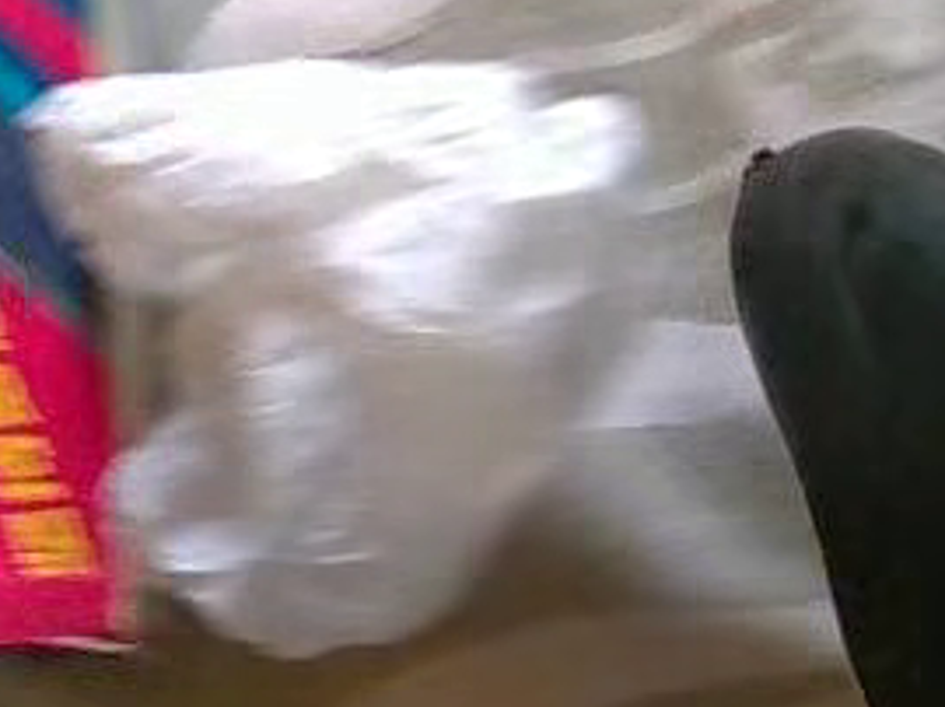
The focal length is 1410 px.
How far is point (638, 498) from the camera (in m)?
0.119
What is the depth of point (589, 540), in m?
0.122
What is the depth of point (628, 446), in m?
0.118
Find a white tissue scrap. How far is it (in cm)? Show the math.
Position in the image: (386, 250)
Endpoints: (331, 65), (382, 637)
Span in pixels = sqrt((382 - 331)^2 + (637 - 65)^2) = 574 px
True span: about 4.9 cm
Distance = focal length * true span / span in pixels = 1410 * 4.9 / 574 = 12.0 cm
